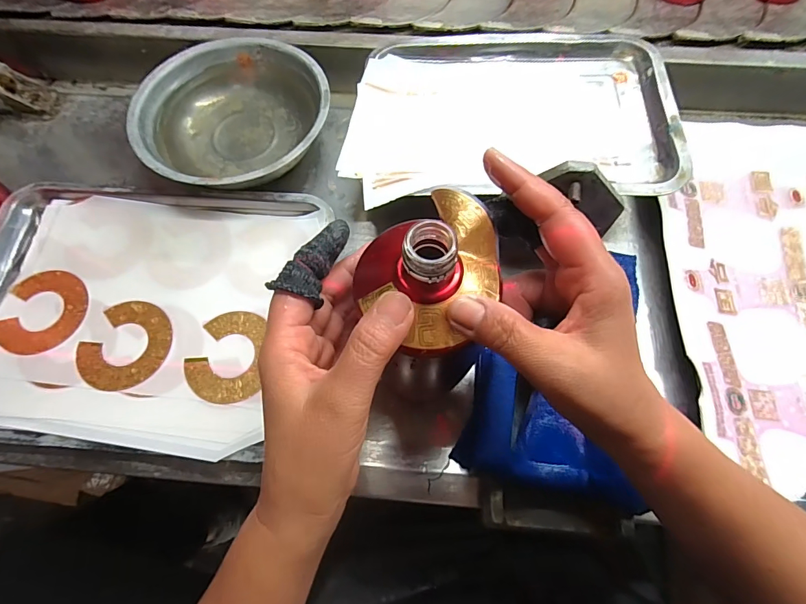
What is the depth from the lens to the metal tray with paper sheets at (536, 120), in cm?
40.7
